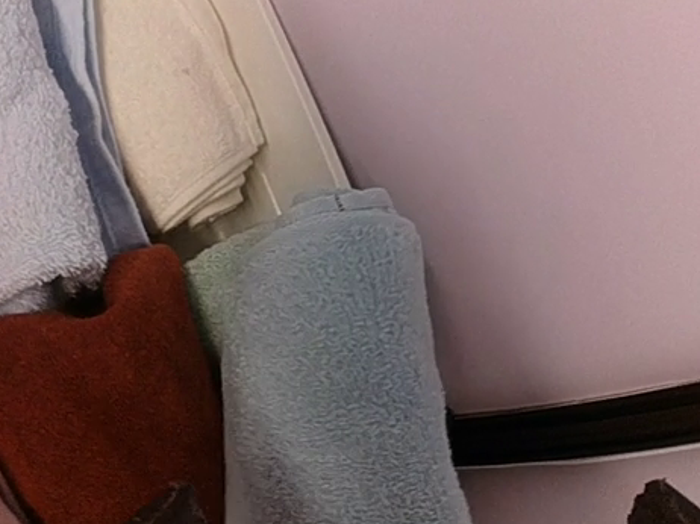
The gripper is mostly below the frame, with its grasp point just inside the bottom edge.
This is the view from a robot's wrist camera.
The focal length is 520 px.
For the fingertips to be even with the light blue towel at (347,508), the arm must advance 3 centimetres.
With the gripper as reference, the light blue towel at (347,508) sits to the left.
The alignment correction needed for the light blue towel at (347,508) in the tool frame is 2 centimetres to the left and 4 centimetres down.
